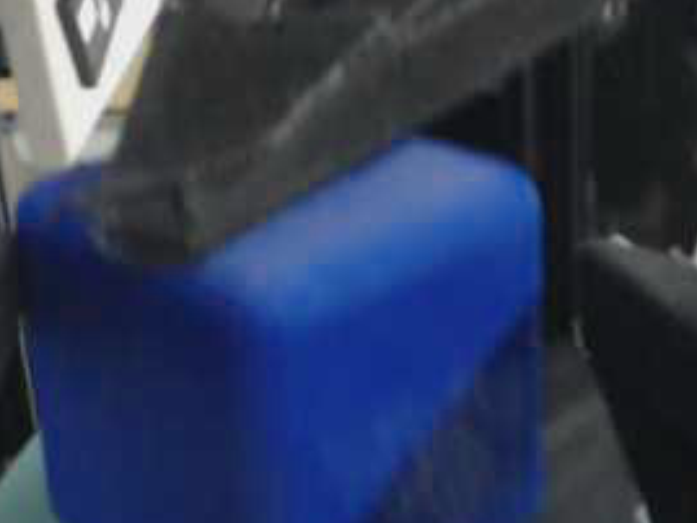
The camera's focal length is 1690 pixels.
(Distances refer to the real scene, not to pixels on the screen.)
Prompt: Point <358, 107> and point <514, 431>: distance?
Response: 0.038 metres

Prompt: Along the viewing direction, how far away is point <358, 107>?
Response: 0.163 metres

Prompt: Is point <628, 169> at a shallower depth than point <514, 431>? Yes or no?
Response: no

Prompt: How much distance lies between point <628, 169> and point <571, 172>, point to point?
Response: 0.022 metres

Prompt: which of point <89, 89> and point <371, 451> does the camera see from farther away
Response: point <89, 89>

